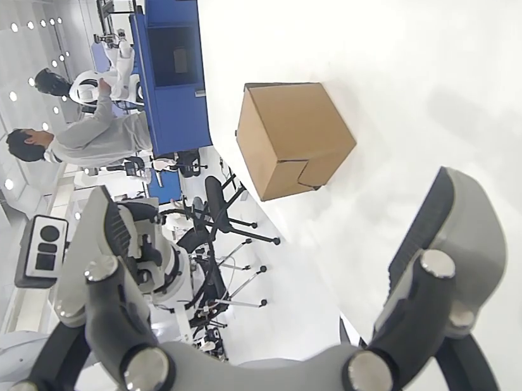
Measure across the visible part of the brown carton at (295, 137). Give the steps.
Real span ~ 11.2 cm
Opposite edges: (283, 83), (307, 191)
Apparent span = sqrt((307 - 283)**2 + (191 - 83)**2) = 111 px
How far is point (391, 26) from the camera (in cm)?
22.2
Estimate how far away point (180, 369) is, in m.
0.06
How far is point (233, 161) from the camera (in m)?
0.64
